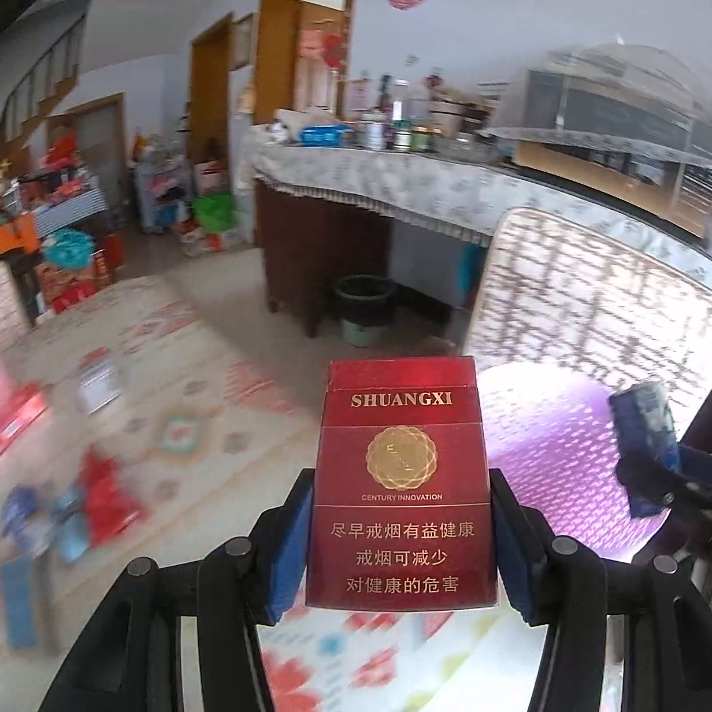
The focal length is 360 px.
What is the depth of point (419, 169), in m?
0.846
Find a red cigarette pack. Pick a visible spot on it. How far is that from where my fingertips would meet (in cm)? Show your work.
Where the fingertips would meet: at (401, 477), depth: about 13.1 cm
Red cigarette pack: at (403, 496), depth: about 10.5 cm
Ahead = object depth - fingertip depth = 10.5 - 13.1 = -2.6 cm
Right of the fingertips: about 0.0 cm
Down from the fingertips: about -0.1 cm
Distance = sqrt(ahead^2 + right^2 + down^2) = sqrt((-2.6)^2 + 0.0^2 + (-0.1)^2) = 2.6 cm
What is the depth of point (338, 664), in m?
0.153
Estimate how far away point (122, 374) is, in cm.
30.8
